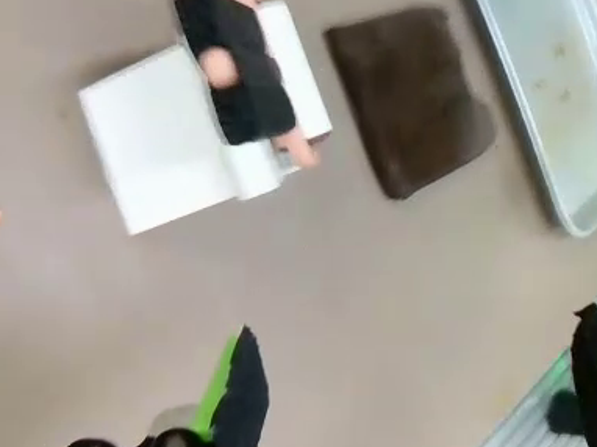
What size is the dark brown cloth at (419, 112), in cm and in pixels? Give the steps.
True size ≈ 16.0 cm
Edge pixels: (382, 18), (444, 175)
Size in pixels = sqrt((444 - 382)^2 + (175 - 18)^2) = 169 px
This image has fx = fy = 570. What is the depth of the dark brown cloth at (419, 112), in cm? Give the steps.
Depth = focal length * true size / size in pixels = 570 * 16.0 / 169 = 54.0 cm
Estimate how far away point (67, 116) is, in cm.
34.3
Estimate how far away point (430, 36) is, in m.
0.556
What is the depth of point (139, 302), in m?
0.352
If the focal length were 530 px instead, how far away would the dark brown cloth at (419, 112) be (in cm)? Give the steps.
Depth = focal length * true size / size in pixels = 530 * 16.0 / 169 = 50.2 cm
